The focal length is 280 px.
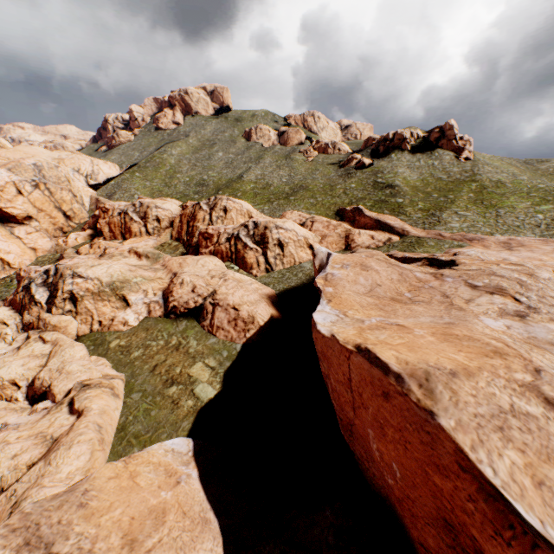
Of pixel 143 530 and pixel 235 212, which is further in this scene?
pixel 235 212

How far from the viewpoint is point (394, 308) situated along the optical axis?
19.2 meters

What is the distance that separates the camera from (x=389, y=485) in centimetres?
1152

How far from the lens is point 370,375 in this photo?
11.7 metres

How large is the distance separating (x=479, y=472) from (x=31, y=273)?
47876 mm

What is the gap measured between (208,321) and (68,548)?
20.3m

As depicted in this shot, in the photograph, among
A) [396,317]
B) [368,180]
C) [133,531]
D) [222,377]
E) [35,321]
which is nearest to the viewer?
[133,531]

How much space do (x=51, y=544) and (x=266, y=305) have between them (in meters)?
22.2

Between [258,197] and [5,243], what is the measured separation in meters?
50.1

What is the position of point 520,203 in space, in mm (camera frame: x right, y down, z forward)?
(39421, -11833, 44812)

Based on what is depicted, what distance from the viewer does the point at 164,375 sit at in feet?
82.0

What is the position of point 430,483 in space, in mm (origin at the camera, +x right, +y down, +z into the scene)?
(5127, 6888, 9242)

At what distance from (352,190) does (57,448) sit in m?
63.1

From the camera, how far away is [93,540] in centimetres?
1086

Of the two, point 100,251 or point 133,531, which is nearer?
point 133,531

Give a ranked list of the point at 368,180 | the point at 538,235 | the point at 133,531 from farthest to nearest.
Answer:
the point at 368,180, the point at 538,235, the point at 133,531

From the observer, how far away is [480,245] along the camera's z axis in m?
35.8

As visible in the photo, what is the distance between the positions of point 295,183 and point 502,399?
231ft

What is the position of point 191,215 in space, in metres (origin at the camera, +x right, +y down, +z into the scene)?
(-16.26, -11.80, 52.81)

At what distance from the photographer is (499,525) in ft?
23.9

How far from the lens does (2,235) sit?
2014 inches

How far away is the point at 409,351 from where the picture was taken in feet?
41.0

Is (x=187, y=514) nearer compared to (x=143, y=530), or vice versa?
(x=143, y=530)
